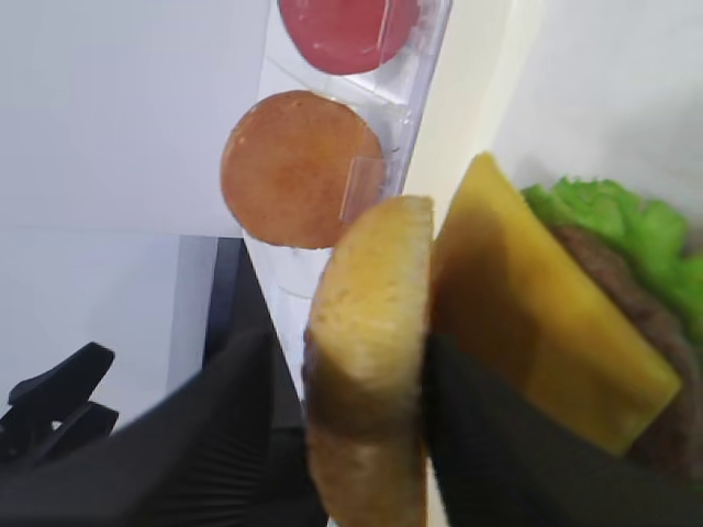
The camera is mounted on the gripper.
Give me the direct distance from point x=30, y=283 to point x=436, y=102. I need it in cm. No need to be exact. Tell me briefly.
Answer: Estimated: 103 centimetres.
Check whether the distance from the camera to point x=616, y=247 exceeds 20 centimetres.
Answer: No
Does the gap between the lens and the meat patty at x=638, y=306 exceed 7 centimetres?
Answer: Yes
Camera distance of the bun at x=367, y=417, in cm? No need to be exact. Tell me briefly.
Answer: 11 centimetres, roughly.
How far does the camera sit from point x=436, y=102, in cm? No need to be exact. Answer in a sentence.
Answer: The camera is 24 centimetres from point x=436, y=102.
